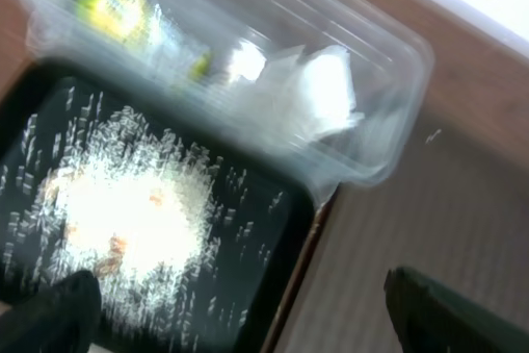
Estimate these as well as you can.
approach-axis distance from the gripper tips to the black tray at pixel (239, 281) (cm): 15.9
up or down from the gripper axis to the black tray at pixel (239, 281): down
